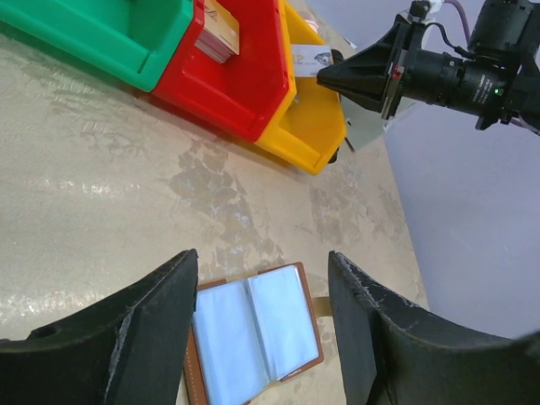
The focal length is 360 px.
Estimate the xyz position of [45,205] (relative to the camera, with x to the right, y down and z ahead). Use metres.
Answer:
(-0.140, 0.002, 0.229)

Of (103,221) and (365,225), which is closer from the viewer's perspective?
(103,221)

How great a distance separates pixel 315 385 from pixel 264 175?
0.235m

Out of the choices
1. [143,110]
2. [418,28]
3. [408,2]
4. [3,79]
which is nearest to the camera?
[3,79]

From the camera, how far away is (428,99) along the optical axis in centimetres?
38.6

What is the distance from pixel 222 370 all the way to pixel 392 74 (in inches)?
12.88

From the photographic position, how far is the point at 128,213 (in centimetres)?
27.3

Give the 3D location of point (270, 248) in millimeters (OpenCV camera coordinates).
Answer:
(1, 49, 391)

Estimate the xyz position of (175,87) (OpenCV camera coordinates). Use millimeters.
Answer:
(-77, -93, 296)

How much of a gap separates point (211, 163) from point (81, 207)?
13.9cm

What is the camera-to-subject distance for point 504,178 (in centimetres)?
69.9

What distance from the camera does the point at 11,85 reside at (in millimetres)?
235

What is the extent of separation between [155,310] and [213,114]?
10.17 inches

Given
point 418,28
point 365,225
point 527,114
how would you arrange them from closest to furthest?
point 527,114, point 418,28, point 365,225

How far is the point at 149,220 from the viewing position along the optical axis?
0.285 meters

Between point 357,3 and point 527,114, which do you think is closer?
point 527,114

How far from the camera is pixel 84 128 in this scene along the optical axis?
0.869 feet

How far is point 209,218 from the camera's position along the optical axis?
33.5 centimetres

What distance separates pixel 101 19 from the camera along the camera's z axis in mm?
302

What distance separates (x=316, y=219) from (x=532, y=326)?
499 mm

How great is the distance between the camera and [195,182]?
0.336 m

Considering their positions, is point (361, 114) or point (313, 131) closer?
point (313, 131)

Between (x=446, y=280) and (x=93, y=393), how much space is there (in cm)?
80.4
